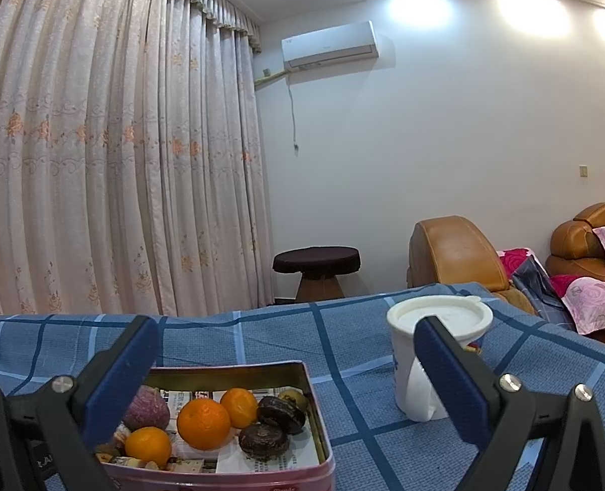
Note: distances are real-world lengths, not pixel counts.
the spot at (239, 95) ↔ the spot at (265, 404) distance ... 2.49 metres.
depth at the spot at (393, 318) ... 0.26 metres.
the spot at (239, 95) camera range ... 2.26 metres.
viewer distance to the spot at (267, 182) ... 2.70 metres.
